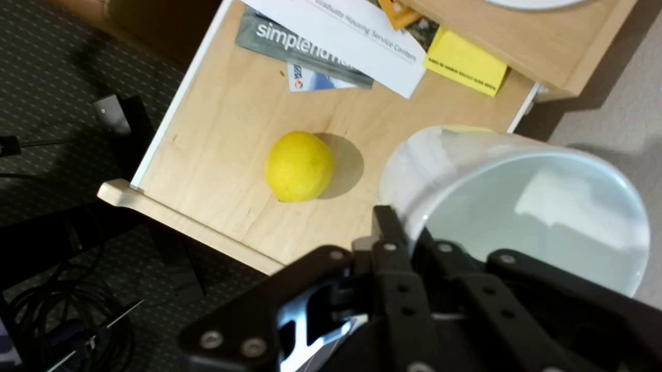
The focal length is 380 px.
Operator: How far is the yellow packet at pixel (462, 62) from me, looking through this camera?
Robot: 16.2 inches.
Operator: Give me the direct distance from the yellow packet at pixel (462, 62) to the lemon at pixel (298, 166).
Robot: 8.4 inches.
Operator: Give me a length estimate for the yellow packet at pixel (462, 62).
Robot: 3.5 inches.
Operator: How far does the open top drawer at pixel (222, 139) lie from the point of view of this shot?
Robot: 16.4 inches.
